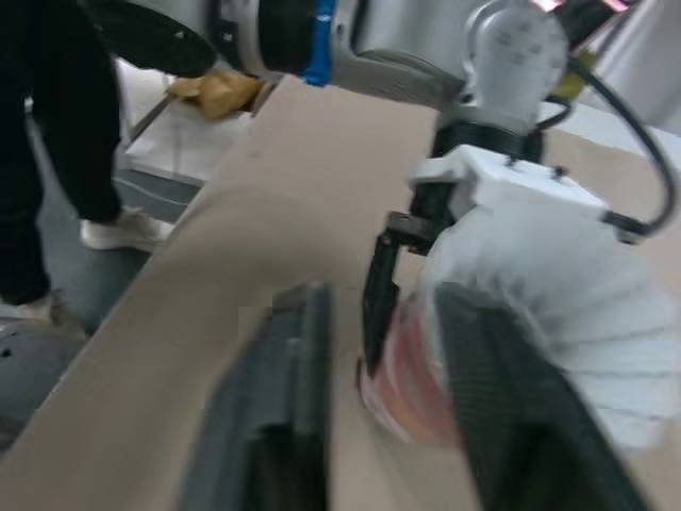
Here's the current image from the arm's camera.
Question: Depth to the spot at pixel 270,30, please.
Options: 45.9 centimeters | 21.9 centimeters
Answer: 21.9 centimeters

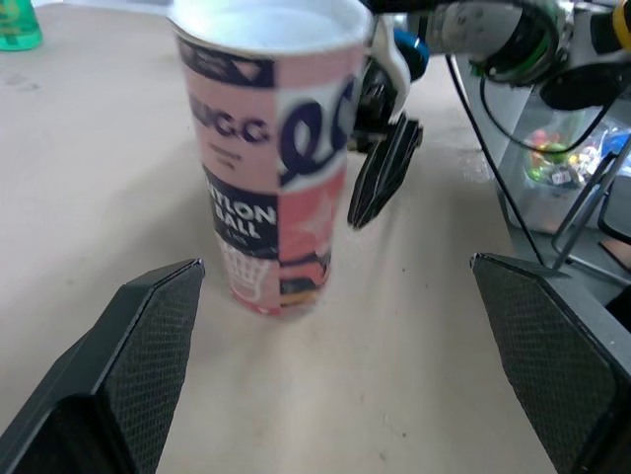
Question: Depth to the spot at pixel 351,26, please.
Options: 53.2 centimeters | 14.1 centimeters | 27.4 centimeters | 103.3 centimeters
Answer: 14.1 centimeters

